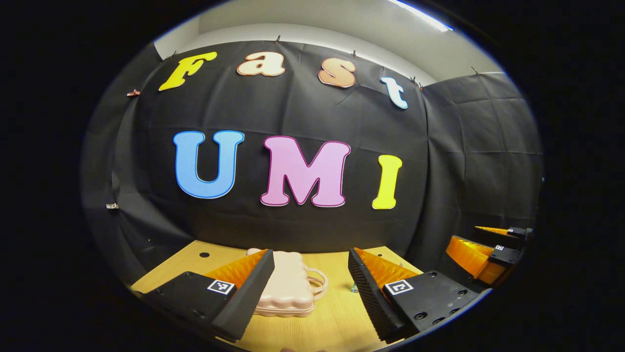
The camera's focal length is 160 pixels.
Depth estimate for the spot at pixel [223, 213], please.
about 23.3 inches
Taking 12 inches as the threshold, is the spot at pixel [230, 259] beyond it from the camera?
yep
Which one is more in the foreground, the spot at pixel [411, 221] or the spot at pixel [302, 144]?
the spot at pixel [302, 144]
